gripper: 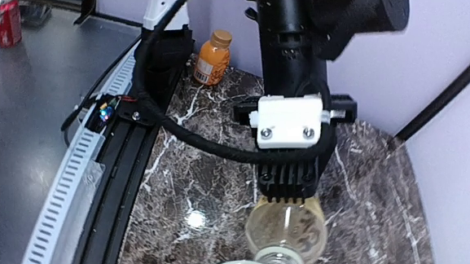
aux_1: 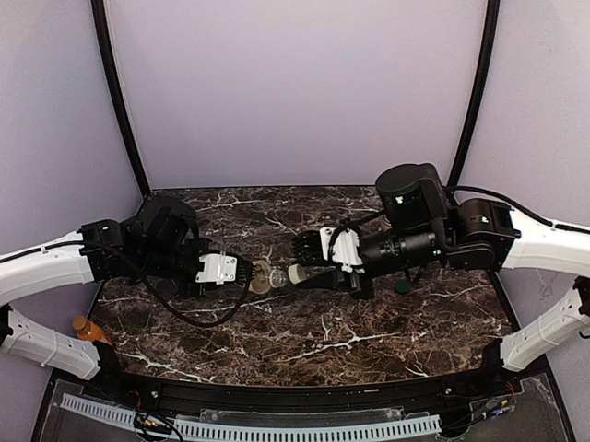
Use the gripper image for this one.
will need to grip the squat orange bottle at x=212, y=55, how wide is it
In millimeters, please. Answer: 63 mm
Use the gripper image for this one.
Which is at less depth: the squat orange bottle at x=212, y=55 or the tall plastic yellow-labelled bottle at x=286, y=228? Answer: the tall plastic yellow-labelled bottle
